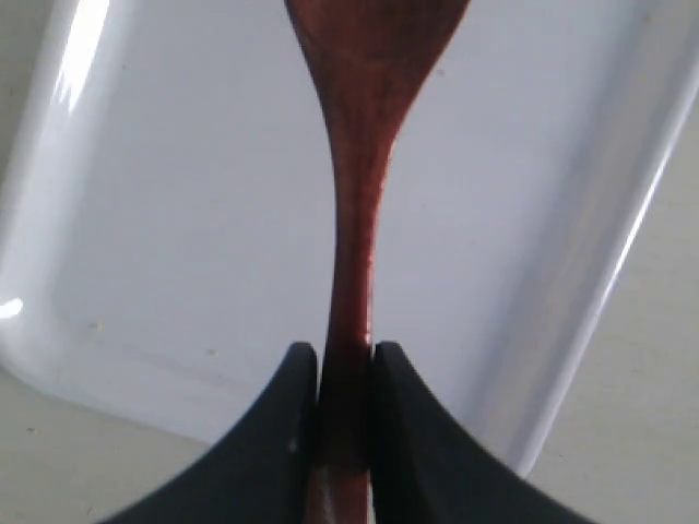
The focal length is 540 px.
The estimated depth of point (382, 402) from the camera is 9.8 centimeters.
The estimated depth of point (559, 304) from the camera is 19.6 centimeters.
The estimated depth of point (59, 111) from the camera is 17.0 centimeters.
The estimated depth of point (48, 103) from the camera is 16.9 centimeters.
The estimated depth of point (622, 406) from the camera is 20.6 centimeters.
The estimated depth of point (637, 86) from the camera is 18.8 centimeters.
